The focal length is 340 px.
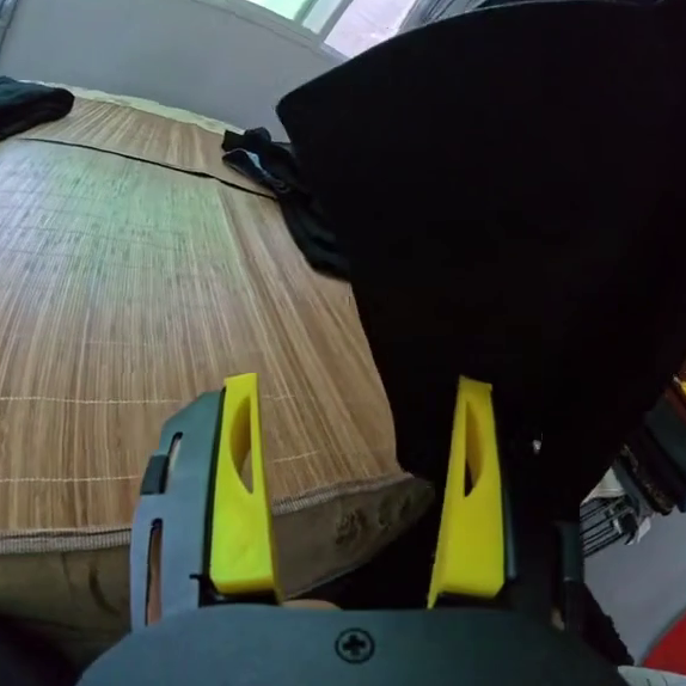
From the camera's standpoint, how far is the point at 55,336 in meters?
0.264

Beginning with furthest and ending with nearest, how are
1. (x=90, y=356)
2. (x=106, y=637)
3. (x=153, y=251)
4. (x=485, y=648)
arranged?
(x=153, y=251) → (x=90, y=356) → (x=106, y=637) → (x=485, y=648)

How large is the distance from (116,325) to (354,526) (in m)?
0.337

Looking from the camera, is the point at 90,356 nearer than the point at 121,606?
No

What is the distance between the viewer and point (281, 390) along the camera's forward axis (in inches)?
14.85

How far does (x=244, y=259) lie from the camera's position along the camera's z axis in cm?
55.3

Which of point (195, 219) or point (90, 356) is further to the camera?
point (195, 219)

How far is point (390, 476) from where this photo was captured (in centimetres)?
35.9

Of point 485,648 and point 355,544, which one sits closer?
point 485,648

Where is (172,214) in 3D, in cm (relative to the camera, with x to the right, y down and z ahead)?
(-31.0, -24.1, 55.7)

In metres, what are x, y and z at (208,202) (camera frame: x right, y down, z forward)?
(-0.287, -0.306, 0.668)

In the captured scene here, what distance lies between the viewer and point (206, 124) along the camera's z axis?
1.224 meters

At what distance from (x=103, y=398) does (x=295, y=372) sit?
0.222 m

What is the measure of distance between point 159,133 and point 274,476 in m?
1.143

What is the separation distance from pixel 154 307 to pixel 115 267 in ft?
0.313

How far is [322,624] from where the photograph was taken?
1.70 inches

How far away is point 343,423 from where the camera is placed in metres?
0.388

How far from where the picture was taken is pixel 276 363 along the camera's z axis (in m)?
0.405

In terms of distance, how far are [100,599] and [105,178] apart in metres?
0.692

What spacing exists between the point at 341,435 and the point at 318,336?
0.180 meters

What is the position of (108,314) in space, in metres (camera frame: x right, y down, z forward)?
(-0.259, -0.038, 0.322)

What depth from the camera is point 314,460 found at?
32.3 cm

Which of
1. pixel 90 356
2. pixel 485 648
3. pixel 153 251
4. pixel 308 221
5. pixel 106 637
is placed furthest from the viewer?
pixel 308 221
